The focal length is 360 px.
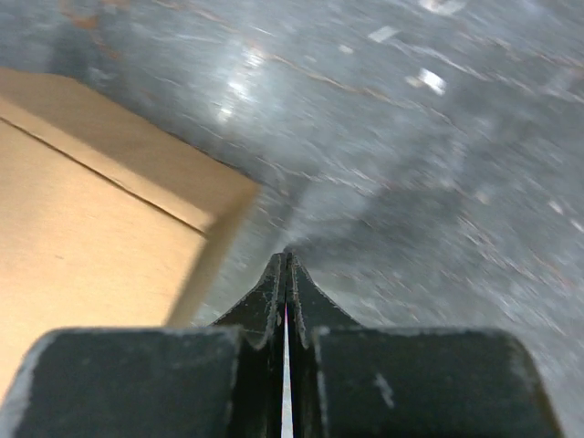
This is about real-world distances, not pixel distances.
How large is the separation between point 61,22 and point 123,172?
8.7cm

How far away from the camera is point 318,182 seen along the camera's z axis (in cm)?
14.1

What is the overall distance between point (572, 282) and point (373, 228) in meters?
0.077

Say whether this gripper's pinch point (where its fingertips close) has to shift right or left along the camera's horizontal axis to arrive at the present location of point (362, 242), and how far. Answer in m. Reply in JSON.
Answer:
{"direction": "right", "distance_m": 0.032}

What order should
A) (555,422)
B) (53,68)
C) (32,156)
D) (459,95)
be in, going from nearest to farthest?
(555,422) → (32,156) → (459,95) → (53,68)

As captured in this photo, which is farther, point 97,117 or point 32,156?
point 97,117

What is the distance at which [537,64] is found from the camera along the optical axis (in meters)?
0.115

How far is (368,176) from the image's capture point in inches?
5.37

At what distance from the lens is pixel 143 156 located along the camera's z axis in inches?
4.48

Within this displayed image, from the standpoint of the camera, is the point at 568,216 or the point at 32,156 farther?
the point at 568,216

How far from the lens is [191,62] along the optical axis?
0.444ft

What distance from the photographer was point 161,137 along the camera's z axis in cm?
13.8

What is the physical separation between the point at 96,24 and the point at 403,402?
6.51 inches

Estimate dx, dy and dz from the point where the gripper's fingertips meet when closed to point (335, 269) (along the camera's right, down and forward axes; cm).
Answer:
(2.1, 0.3, 0.2)

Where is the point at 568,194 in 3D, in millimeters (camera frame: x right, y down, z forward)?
(99, -9, 125)

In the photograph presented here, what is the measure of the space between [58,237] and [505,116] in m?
0.152

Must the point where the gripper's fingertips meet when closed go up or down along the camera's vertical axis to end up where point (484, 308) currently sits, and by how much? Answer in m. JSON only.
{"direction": "down", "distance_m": 0.018}

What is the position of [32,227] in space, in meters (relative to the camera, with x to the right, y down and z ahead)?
(-0.080, 0.003, 0.109)

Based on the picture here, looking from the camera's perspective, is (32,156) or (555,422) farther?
(32,156)

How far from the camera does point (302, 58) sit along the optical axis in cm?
12.8

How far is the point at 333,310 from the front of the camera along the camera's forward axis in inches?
3.51

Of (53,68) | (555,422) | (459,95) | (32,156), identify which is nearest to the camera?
(555,422)

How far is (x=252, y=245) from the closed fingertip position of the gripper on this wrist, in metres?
0.017

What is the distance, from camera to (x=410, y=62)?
12.2 cm

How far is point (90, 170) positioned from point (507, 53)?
0.443 feet

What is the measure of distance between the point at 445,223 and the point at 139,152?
0.113 m

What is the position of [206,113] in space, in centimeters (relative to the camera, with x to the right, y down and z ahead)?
(-3.3, -4.2, 14.1)
